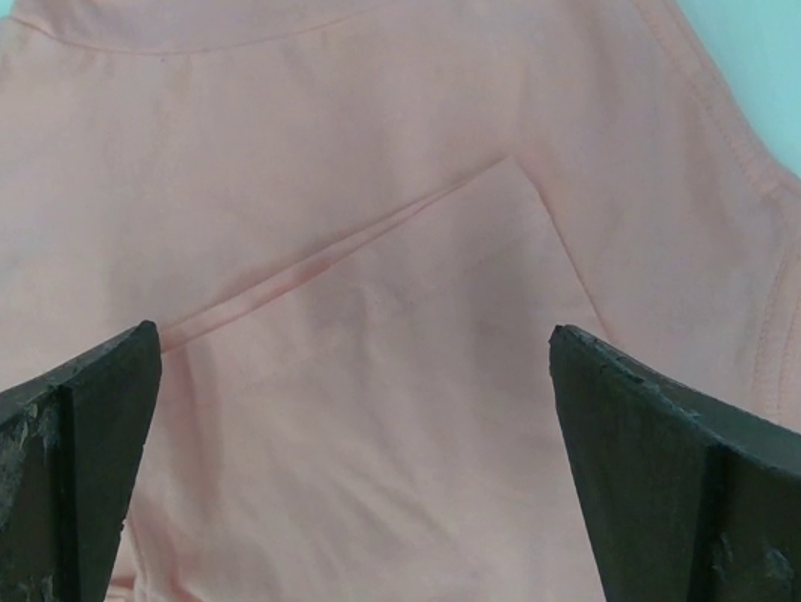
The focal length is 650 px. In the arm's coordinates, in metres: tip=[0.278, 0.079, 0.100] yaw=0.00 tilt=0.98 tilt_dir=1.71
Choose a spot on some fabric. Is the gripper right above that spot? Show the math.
Fabric: at (336, 129)
Where the gripper would land: (406, 330)
Error right in the picture ~ -0.025 m
Error up in the picture ~ 0.074 m
Picture right, in the arm's axes = (cos(yaw), sin(yaw)) = (cos(0.00), sin(0.00)) = (1.000, 0.000)
Picture up, in the arm's axes = (-sin(yaw), cos(yaw)) = (0.000, 1.000)
Move = error right * picture right + error up * picture up = -0.025 * (1.000, 0.000) + 0.074 * (0.000, 1.000) = (-0.025, 0.074) m
New position = tip + move = (0.278, 0.079) + (-0.025, 0.074) = (0.253, 0.153) m
Distance to move = sqrt((-0.025)**2 + 0.074**2) = 0.078 m
Lined up (within 0.02 m)? 0.078 >= 0.02, so no
